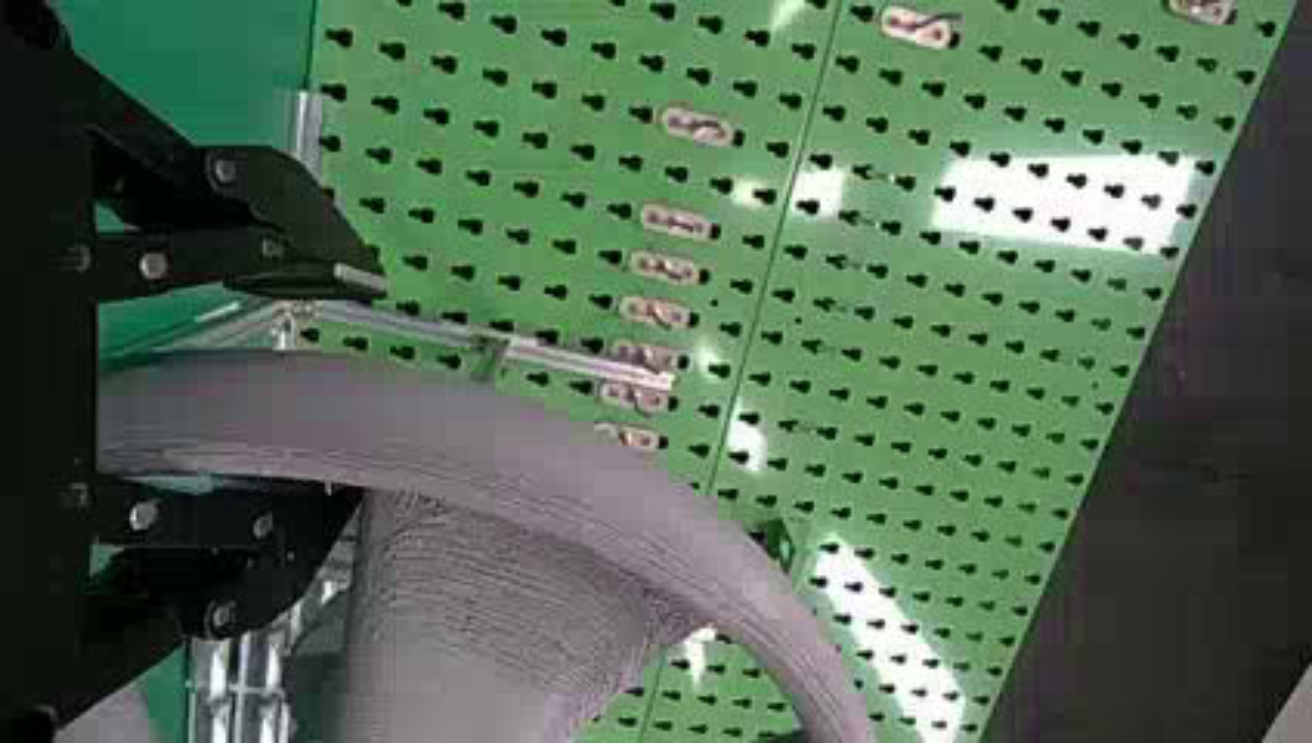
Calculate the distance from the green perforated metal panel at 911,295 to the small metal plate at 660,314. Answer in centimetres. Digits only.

29.4

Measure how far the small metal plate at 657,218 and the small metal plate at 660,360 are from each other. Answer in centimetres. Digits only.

15.9

